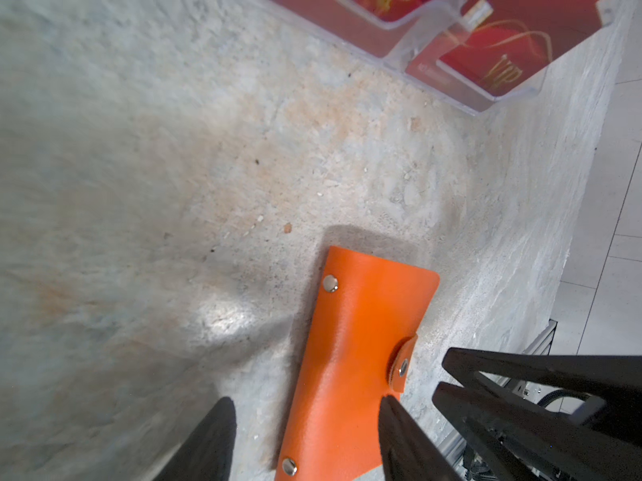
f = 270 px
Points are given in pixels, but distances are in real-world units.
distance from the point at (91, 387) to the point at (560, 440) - 15.6 cm.
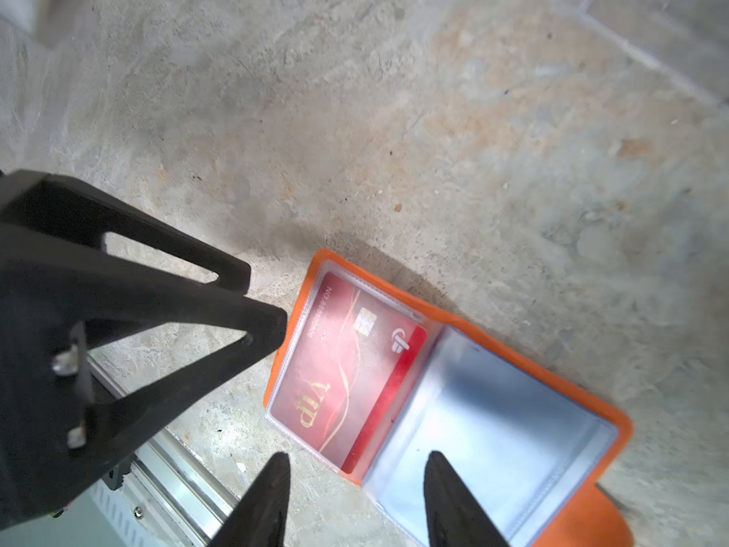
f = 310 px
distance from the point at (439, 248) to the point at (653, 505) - 12.3 cm.
